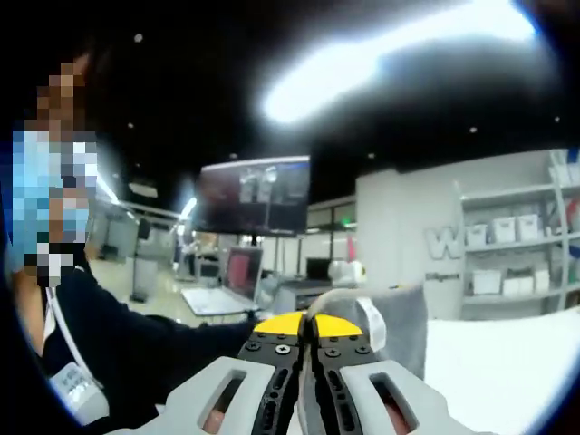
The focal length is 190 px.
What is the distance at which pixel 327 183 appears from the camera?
380.5 centimetres

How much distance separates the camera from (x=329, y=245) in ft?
13.771

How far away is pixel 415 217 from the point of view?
2495mm

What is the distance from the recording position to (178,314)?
2.365 m

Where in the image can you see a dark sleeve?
[118, 340]

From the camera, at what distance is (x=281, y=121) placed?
87.43 inches

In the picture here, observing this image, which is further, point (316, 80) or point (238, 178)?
point (316, 80)

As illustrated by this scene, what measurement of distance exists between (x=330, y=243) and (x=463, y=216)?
2.791 m

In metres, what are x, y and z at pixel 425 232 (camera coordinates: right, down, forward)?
(1.757, 0.089, 2.357)

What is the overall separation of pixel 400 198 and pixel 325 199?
1.978 m

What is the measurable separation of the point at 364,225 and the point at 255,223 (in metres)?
2.445

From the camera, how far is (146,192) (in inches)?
157.19

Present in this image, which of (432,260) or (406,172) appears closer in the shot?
(432,260)

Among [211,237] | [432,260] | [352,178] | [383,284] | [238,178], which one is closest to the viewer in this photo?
[238,178]

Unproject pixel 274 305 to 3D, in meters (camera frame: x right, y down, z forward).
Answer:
(-0.379, 1.060, 2.392)

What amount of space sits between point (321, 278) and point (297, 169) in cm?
314.9

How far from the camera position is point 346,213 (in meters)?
4.019

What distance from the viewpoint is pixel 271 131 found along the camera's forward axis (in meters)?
2.417
